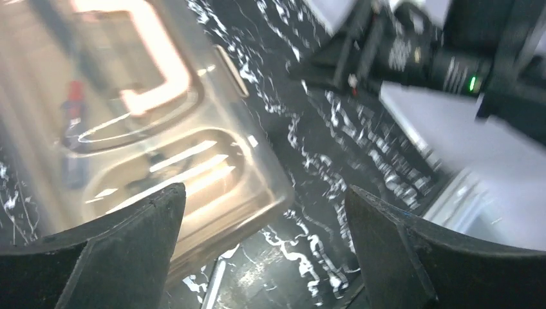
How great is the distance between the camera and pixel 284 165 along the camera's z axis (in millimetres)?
500

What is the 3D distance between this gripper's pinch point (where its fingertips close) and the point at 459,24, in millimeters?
228

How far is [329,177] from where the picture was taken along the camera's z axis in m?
0.522

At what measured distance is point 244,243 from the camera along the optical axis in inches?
17.36

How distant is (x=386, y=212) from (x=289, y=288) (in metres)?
0.392

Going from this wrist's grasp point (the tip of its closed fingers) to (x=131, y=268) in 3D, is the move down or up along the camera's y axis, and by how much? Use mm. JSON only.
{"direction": "down", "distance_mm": 19}

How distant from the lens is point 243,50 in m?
0.540

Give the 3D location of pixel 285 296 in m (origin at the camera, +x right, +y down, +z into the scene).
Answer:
(0.028, 0.220, 0.438)

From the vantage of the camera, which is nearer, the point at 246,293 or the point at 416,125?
the point at 246,293

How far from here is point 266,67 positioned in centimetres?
54.6

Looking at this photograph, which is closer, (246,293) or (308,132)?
(246,293)

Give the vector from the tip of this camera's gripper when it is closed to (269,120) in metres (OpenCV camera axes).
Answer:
(0.005, -0.085, 0.367)

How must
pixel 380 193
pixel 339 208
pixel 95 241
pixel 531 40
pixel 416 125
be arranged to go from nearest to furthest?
pixel 95 241, pixel 531 40, pixel 339 208, pixel 380 193, pixel 416 125

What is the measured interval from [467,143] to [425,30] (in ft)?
1.436

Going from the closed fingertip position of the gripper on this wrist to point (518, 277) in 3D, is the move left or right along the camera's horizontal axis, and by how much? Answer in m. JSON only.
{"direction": "right", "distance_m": 0.046}

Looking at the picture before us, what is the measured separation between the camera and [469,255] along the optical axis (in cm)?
5.9

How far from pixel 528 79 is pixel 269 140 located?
354 mm

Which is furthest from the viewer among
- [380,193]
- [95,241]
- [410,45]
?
[380,193]

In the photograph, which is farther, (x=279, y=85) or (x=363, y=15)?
(x=279, y=85)

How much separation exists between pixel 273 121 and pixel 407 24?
28.2cm

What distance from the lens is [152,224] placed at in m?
0.108

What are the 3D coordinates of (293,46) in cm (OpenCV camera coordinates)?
(5.4, -23.2, 58.2)

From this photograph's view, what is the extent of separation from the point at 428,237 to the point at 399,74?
0.248 meters

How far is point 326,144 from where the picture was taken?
21.31 inches

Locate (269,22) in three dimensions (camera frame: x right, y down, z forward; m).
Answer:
(0.003, -0.281, 0.580)

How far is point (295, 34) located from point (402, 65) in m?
0.367

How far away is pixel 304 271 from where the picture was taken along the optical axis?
0.459 meters
